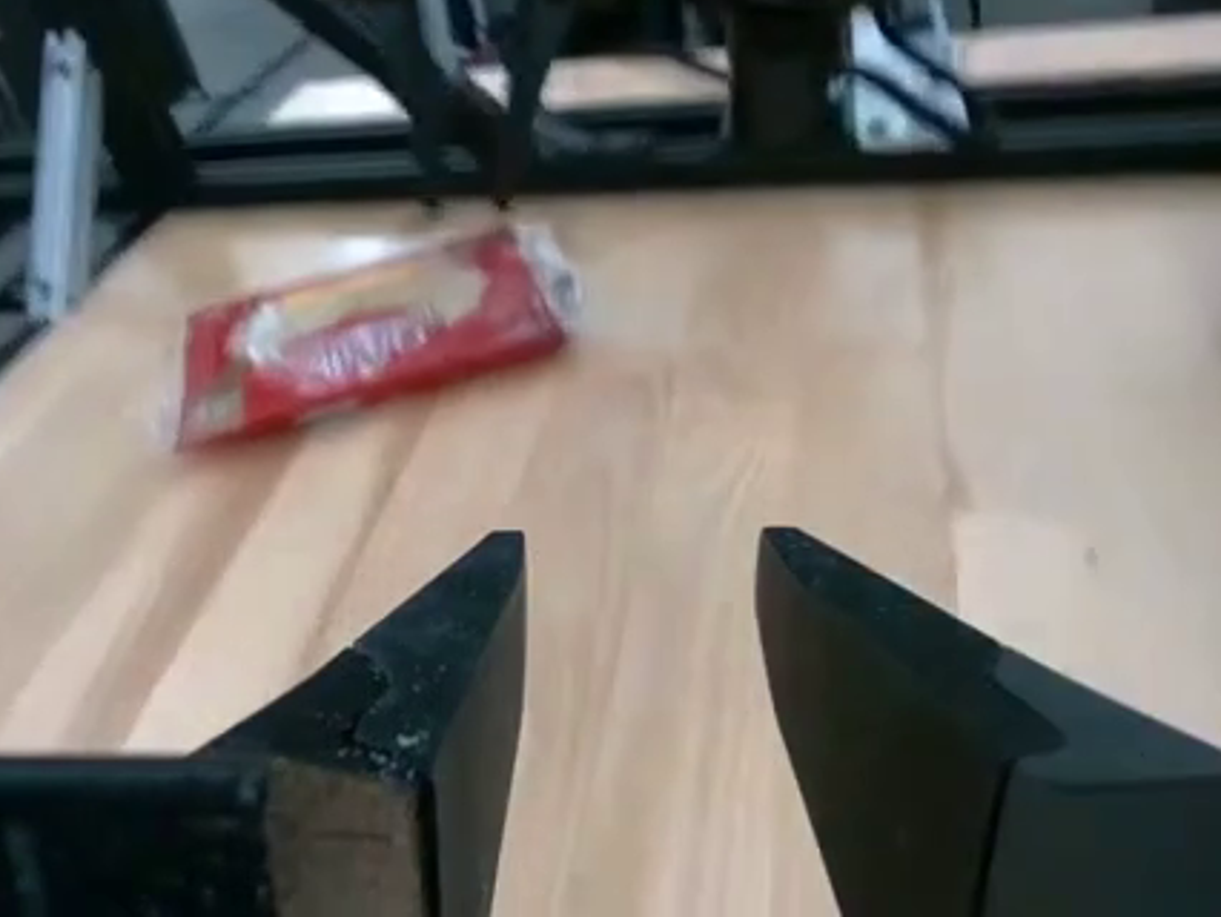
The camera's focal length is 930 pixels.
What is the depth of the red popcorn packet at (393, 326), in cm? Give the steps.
Real size ≈ 17.6 cm
Edges: (175, 388), (573, 276)
Apparent size = sqrt((573 - 175)^2 + (388 - 276)^2) = 413 px
Depth = focal length * real size / apparent size = 930 * 17.6 / 413 = 39.6 cm
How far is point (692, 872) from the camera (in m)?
0.216
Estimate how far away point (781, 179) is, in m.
0.447
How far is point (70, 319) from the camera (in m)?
0.472
